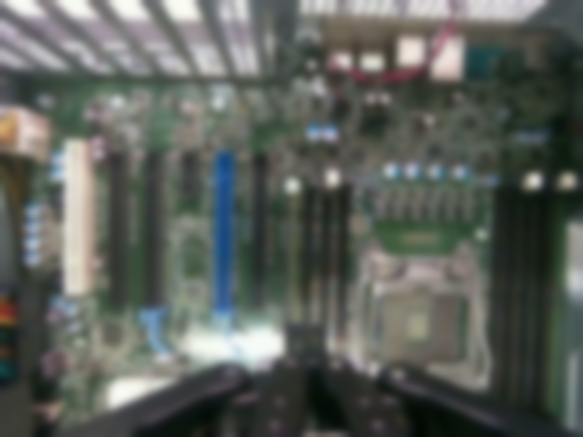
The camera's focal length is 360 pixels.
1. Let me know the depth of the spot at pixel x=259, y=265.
0.213m from the camera.
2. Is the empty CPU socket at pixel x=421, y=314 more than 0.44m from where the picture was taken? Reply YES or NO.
NO.
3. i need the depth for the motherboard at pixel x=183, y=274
Estimated at 0.214m.
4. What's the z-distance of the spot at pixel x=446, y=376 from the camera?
0.214m.
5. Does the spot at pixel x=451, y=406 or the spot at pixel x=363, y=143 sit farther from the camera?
The spot at pixel x=363, y=143.
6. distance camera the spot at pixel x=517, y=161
Roughly 0.218m from the viewpoint.
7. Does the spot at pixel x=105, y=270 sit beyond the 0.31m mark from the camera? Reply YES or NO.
NO.
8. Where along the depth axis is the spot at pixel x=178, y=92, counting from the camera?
Roughly 0.211m from the viewpoint.
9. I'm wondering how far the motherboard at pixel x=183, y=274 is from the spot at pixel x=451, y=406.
Best guess: 0.165m.
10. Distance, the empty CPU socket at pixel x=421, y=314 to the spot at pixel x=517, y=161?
That's roughly 0.111m.
